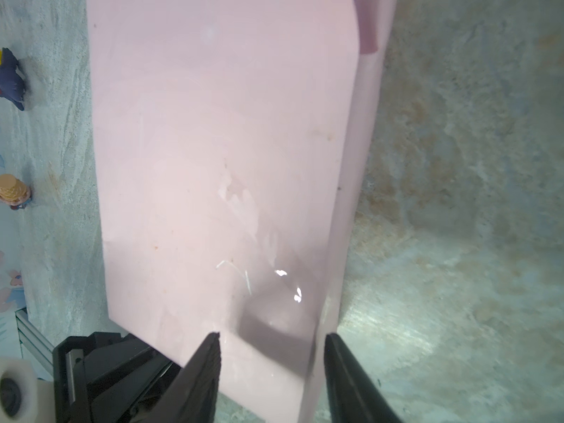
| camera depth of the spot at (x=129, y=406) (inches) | 6.0 |
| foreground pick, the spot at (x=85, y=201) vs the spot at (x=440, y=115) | spot at (x=440, y=115) |
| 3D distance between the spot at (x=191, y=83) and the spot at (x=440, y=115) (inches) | 4.7 |
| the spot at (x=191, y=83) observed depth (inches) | 3.6 |
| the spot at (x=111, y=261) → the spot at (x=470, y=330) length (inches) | 8.1 |
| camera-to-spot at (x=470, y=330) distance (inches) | 5.2 |
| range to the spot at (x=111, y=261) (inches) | 5.5 |
